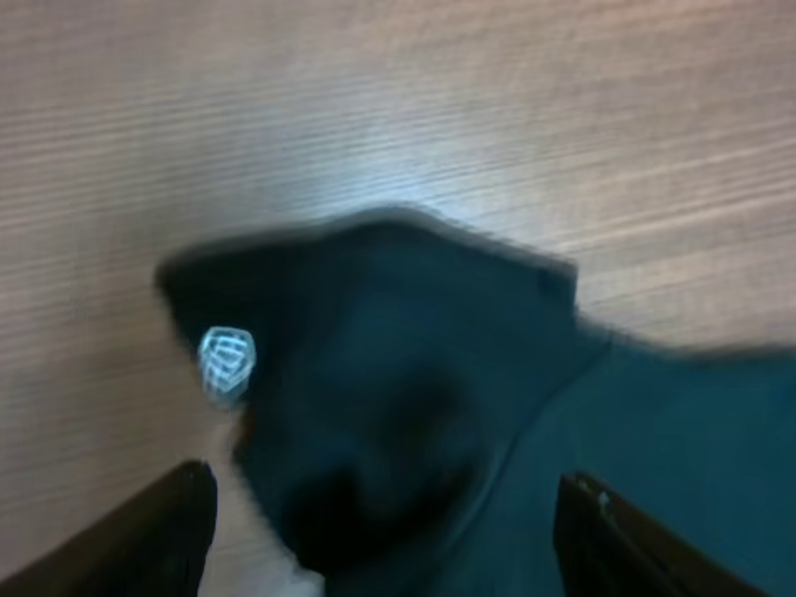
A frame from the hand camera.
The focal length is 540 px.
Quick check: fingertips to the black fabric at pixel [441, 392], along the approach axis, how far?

3.5 inches.

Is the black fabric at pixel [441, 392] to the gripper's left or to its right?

Right.

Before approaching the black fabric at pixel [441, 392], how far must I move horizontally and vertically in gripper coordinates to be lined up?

Right: 0.8 inches, then down: 1.7 inches.

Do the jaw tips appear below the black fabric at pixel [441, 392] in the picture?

Yes.

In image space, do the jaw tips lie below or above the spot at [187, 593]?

Above.

